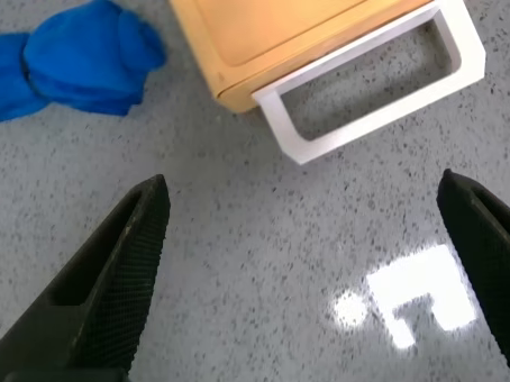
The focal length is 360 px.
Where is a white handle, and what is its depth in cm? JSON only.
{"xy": [465, 76], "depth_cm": 23.5}
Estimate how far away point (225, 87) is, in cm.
21.7
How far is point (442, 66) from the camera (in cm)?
27.6
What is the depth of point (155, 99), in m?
0.302
